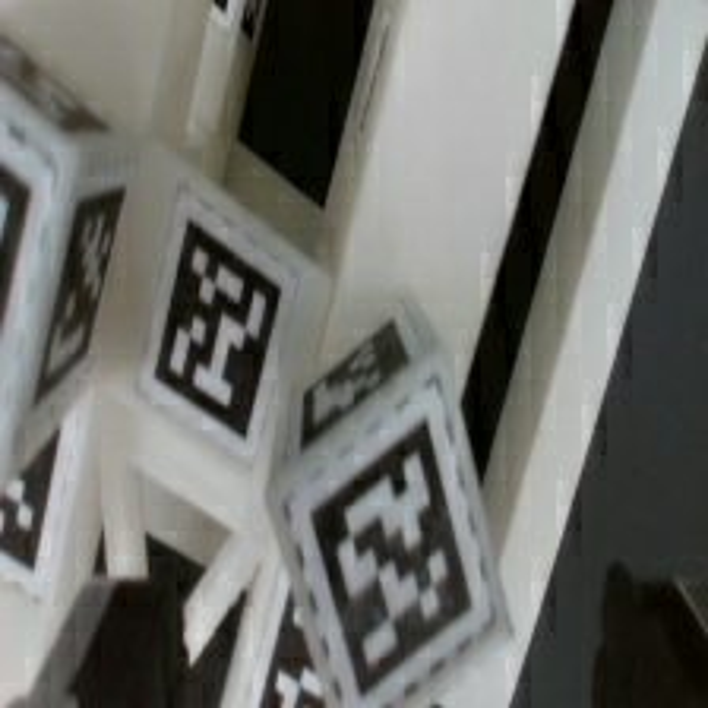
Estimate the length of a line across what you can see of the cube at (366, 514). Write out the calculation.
True size ≈ 2.9 cm
Edges: (278, 535), (475, 490)
Size in pixels = √((475 - 278)² + (535 - 490)²) = 202 px
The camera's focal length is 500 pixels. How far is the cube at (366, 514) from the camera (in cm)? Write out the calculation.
Distance from the camera = focal length × true size / size in pixels = 500 × 2.9 / 202 = 7.2 cm
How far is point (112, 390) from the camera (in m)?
0.095
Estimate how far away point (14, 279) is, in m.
0.064
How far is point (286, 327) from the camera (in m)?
0.095
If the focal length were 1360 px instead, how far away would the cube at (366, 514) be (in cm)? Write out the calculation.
Distance from the camera = focal length × true size / size in pixels = 1360 × 2.9 / 202 = 19.5 cm
